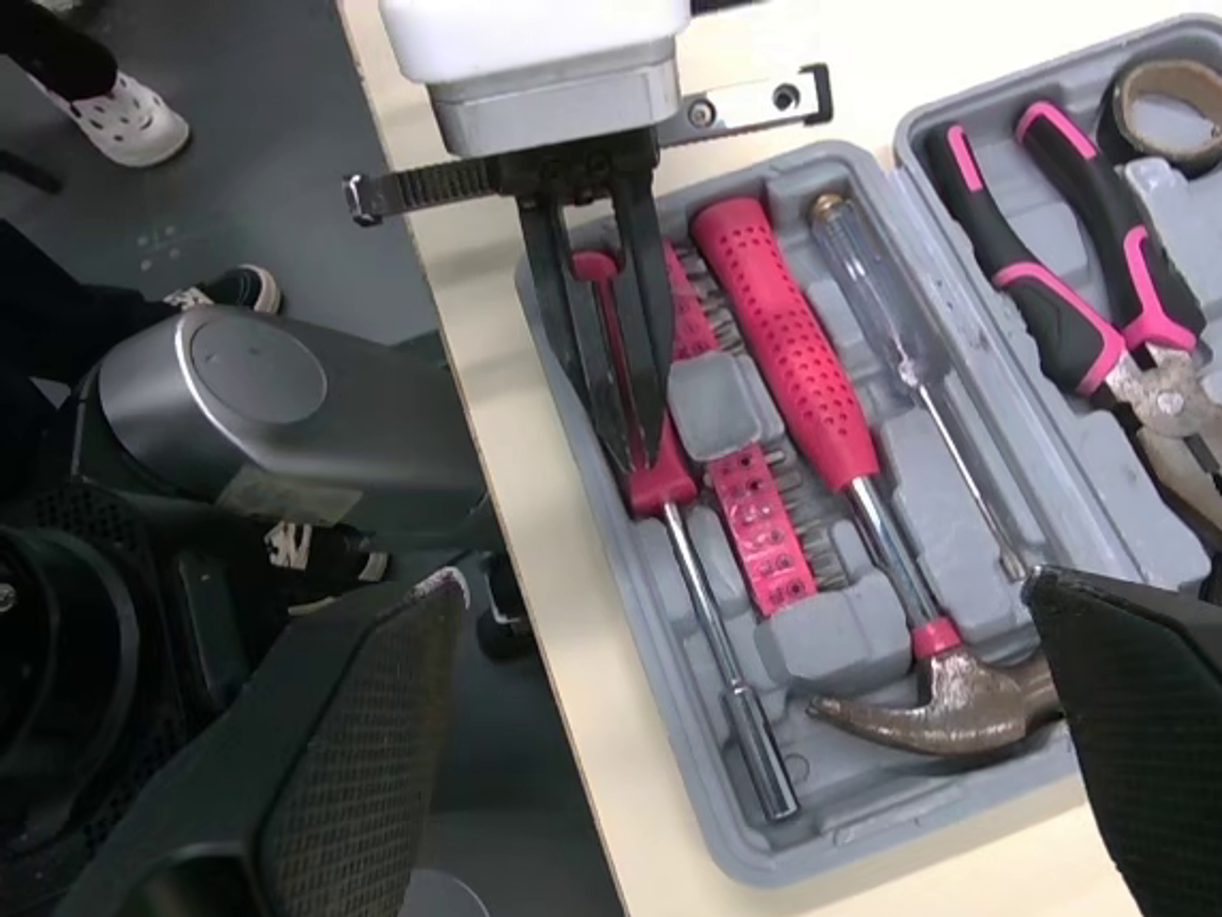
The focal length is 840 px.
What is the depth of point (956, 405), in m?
0.236
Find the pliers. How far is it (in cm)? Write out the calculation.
Location: (1137, 368)
Opposite edges: (1043, 370), (1185, 284)
Span in the image = sqrt((1185 - 1043)^2 + (370 - 284)^2) = 166 px
Real span: about 5.0 cm
Depth = focal length * real span / span in the image = 840 * 5.0 / 166 = 25.3 cm
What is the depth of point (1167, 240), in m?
0.249
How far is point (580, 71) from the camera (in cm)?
13.4
